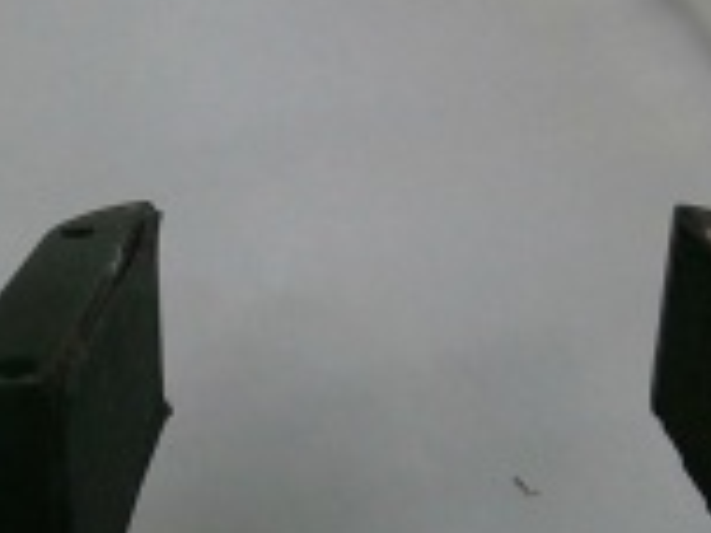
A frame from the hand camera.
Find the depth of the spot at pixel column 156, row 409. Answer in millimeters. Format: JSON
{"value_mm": 101}

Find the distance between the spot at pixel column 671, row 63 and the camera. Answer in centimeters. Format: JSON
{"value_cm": 20.5}

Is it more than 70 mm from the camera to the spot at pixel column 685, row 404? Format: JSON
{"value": true}

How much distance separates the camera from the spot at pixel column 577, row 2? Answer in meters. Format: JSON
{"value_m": 0.212}

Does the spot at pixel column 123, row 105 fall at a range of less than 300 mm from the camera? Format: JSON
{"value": true}

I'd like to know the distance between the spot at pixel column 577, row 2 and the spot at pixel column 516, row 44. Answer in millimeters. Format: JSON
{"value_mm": 19}

